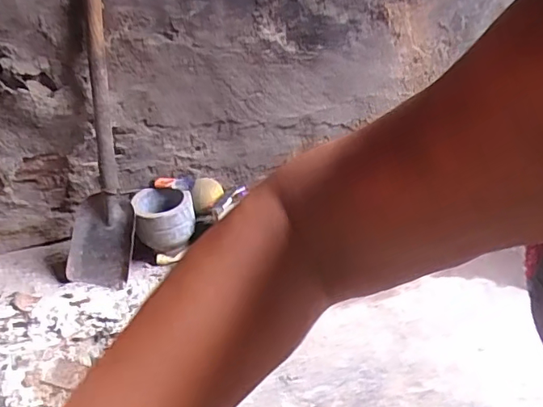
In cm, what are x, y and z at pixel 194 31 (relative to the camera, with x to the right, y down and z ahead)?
(-12.4, -27.5, 82.5)

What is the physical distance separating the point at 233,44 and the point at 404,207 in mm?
661

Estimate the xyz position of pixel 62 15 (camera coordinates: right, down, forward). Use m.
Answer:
(-0.309, -0.278, 0.760)

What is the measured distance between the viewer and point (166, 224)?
2.866 ft

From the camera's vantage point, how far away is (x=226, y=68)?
876 millimetres

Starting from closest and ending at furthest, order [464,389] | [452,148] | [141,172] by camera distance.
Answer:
[452,148] → [464,389] → [141,172]

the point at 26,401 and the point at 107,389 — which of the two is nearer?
the point at 107,389

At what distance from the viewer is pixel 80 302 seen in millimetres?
846

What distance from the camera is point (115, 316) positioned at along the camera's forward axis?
2.691ft

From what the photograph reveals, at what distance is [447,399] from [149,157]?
2.034 ft

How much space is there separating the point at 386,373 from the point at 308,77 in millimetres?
520

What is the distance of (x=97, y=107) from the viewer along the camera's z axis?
2.667 feet

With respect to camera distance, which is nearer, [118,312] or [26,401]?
[26,401]

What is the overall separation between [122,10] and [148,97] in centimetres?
14.6

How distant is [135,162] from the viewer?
3.045 ft

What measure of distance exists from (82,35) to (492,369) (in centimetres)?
74.7

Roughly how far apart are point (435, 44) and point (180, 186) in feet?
1.76

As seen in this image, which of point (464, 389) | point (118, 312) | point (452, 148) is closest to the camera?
point (452, 148)

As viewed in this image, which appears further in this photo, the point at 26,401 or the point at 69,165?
the point at 69,165

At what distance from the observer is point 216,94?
2.954ft

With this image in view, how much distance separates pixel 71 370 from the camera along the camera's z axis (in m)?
0.73

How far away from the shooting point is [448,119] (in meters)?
0.25

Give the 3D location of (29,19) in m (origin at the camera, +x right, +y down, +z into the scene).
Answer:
(-0.353, -0.268, 0.750)
